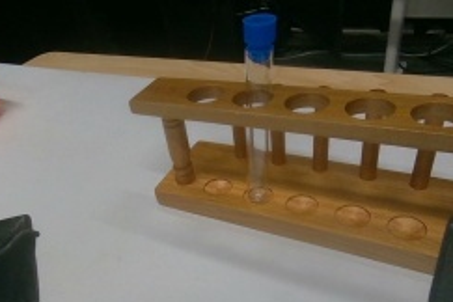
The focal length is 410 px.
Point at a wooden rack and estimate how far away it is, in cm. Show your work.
Pixel: (366, 211)
Edge pixels: (353, 251), (363, 91)
Size in the image = √((363 - 353)² + (251 - 91)²) = 160 px
Real size ≈ 8.9 cm
Distance from the camera = focal length · real size / size in the image = 410 · 8.9 / 160 = 22.8 cm
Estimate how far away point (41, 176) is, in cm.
36.3
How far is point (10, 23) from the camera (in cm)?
133.3
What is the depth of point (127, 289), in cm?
24.6
